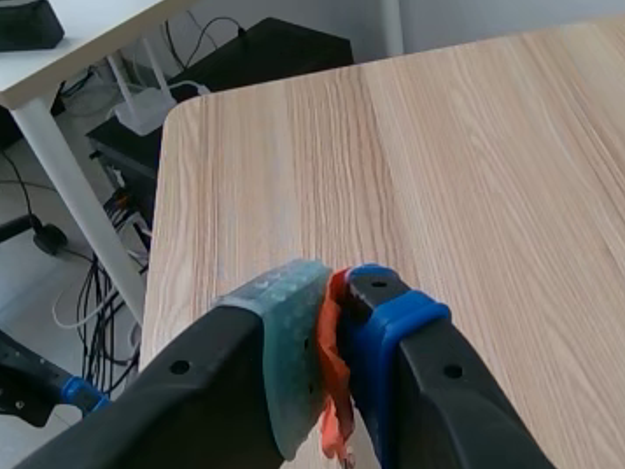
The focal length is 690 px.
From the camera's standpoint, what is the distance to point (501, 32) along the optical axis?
113.8cm

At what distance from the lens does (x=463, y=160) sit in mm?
577

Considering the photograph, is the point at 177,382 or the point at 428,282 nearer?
the point at 177,382

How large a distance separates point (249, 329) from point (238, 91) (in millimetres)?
639

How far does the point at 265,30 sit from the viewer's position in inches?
54.42

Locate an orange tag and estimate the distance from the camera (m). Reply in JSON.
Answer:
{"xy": [333, 364], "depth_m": 0.116}

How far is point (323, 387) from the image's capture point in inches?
4.82

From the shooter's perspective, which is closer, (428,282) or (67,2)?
(428,282)

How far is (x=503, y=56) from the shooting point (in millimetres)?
674

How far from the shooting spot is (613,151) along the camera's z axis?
1.794ft

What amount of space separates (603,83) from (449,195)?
204 mm

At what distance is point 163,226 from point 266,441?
19.75 inches

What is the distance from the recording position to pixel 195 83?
50.62 inches

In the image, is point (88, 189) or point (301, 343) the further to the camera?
point (88, 189)

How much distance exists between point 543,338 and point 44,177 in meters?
1.79

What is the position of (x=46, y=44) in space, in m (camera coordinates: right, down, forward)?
(-0.312, -0.224, 0.867)

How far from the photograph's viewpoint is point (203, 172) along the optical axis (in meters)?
0.63

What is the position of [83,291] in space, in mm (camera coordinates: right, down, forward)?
(-519, 132, 1639)
